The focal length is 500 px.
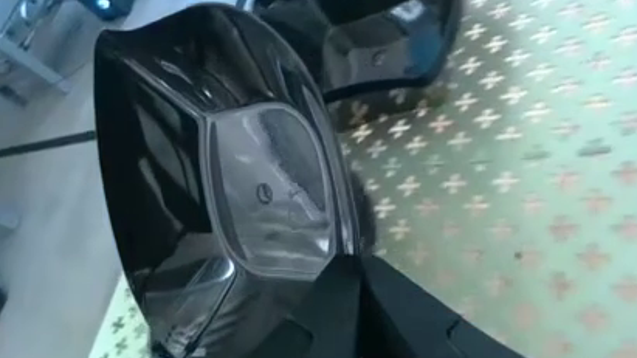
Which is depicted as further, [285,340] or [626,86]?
[626,86]

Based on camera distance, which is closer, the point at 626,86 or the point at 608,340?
the point at 608,340

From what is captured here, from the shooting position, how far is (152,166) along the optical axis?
13.8 centimetres

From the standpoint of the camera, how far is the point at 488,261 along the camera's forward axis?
0.467 feet

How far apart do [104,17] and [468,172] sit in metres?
3.610

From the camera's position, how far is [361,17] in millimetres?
209

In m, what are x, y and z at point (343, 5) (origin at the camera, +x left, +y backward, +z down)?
(-0.010, -0.210, -0.072)

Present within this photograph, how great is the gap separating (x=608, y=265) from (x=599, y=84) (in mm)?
57

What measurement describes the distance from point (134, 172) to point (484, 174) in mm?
104

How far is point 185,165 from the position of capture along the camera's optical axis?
0.443ft

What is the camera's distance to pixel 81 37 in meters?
3.420

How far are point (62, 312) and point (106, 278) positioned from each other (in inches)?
10.47

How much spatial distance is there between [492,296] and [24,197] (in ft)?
10.249

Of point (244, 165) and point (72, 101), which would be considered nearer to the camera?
point (244, 165)

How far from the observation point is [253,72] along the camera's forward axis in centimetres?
13.0

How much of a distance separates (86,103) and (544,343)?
3143mm

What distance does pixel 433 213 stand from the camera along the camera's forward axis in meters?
0.160

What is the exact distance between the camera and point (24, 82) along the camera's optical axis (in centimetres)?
351.7

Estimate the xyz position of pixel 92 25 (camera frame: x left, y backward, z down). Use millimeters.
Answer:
(1544, -3422, -1045)

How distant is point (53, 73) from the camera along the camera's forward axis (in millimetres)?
3144

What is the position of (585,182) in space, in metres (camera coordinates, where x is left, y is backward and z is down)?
(-0.073, -0.138, 0.001)

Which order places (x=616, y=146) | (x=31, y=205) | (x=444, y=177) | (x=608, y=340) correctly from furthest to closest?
1. (x=31, y=205)
2. (x=444, y=177)
3. (x=616, y=146)
4. (x=608, y=340)

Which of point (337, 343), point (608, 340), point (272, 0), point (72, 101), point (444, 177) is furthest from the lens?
point (72, 101)
